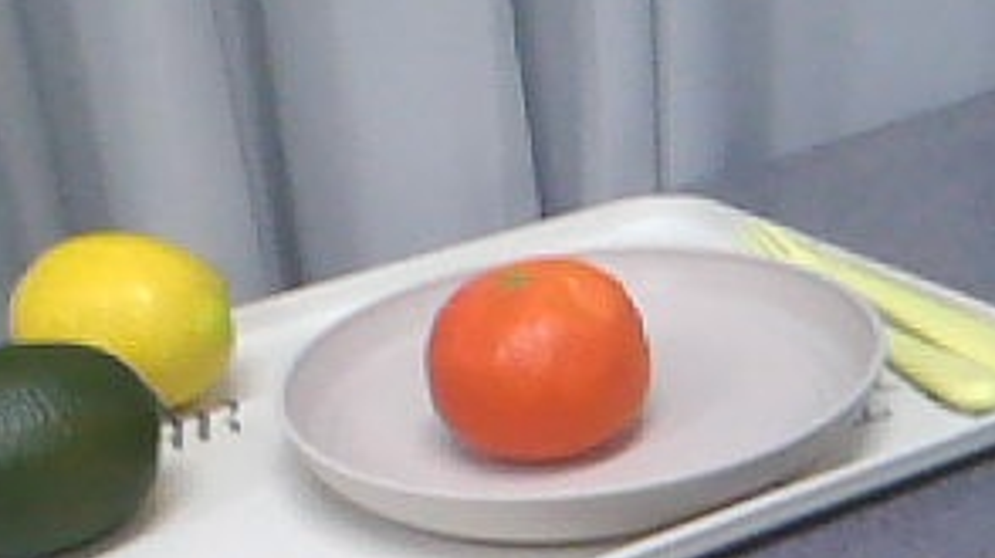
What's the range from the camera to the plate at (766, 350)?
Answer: Roughly 0.583 m.
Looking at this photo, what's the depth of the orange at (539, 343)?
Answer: Roughly 0.492 m.
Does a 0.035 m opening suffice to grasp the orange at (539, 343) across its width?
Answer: No.
